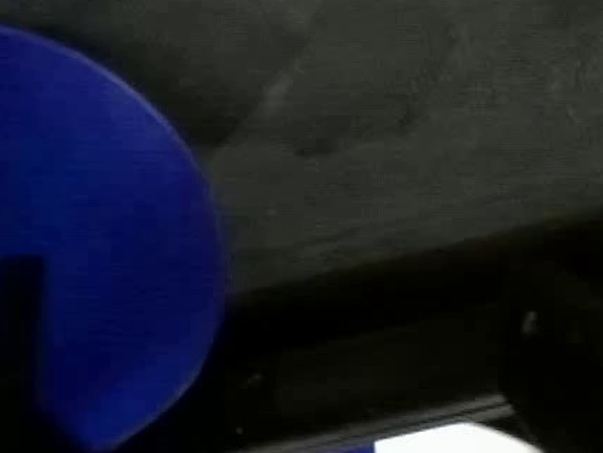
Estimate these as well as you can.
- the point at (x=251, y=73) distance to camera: 21 cm.
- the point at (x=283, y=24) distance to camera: 20 cm.
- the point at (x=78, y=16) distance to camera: 19 cm.
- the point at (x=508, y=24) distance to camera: 21 cm.
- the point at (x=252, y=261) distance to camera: 25 cm.
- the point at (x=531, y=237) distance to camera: 27 cm.
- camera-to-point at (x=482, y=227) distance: 26 cm.
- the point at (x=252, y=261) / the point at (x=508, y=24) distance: 8 cm.
